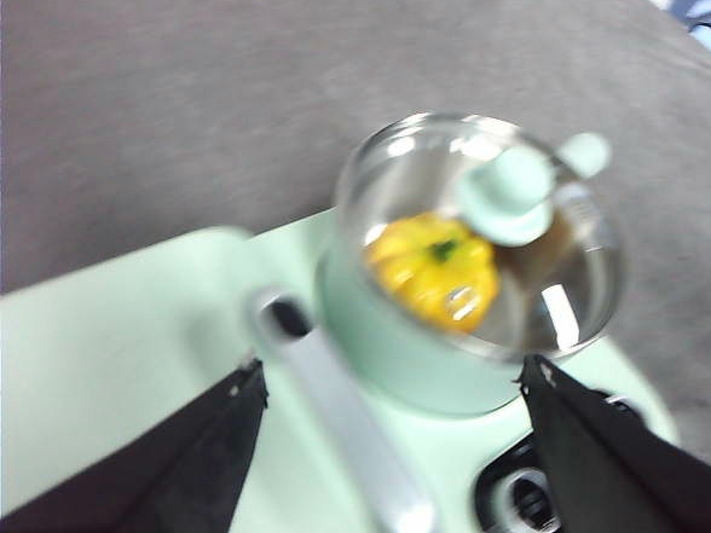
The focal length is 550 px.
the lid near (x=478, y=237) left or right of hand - Right.
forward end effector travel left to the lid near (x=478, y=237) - 16.5 centimetres.
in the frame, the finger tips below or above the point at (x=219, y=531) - Above.
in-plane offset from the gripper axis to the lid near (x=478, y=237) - Right: 4.2 centimetres, down: 2.7 centimetres.
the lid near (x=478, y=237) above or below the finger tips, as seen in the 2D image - Above.
